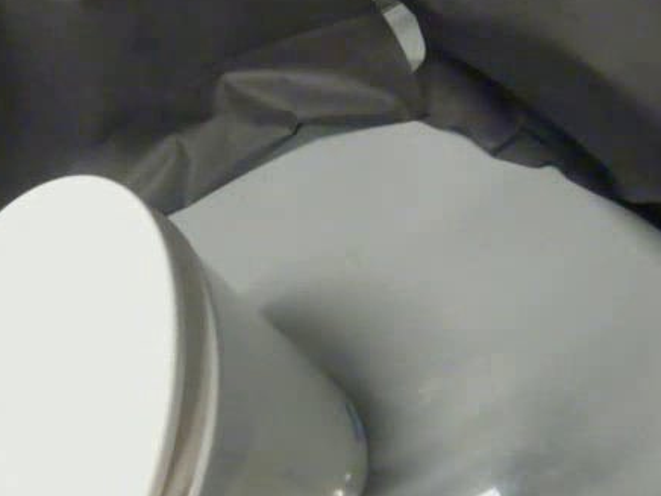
From the viewpoint of this photo, the floor located at x=540, y=372 is 21.1 inches away.
Taking the toilet lid located at x=17, y=419 as the reference, point x=310, y=105 is farther away by 27.1 inches.
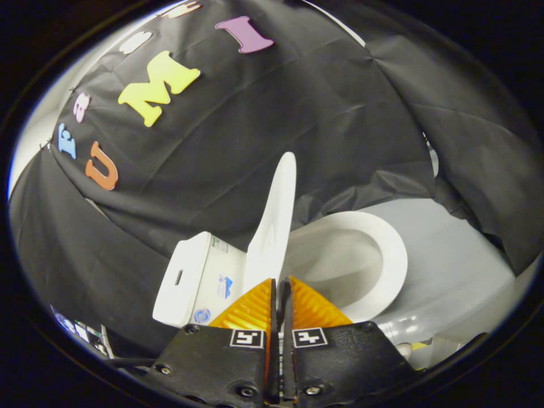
From the viewpoint of this photo, point x=141, y=142 is 30.0 inches away.
Taking point x=419, y=191 as the reference, point x=153, y=188 is farther away by 8.5 inches.
